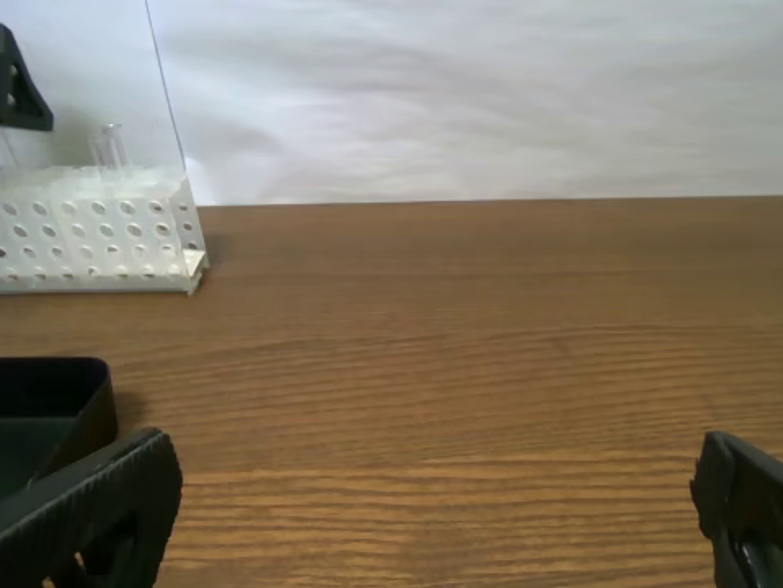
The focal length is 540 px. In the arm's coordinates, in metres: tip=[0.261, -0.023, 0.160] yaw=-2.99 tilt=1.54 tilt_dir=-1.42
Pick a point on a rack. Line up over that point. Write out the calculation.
Rack: at (74, 229)
Going straight down, the gripper lands: below the picture
Gap right in the picture: about -0.294 m
Gap up in the picture: about 0.320 m
Picture right, in the arm's axes = (cos(yaw), sin(yaw)) = (cos(-2.99), sin(-2.99)) = (-0.989, -0.151)
Picture up, in the arm's axes = (-sin(yaw), cos(yaw)) = (0.151, -0.989)
Move = gap right * picture right + gap up * picture up = -0.294 * (-0.989, -0.151) + 0.320 * (0.151, -0.989) = (0.339, -0.272) m
New position = tip + move = (0.261, -0.023) + (0.339, -0.272) = (0.600, -0.295) m
Distance to move = sqrt(0.339^2 + (-0.272)^2) = 0.435 m
Lined up already (within 0.02 m)? 0.435 >= 0.02, so no
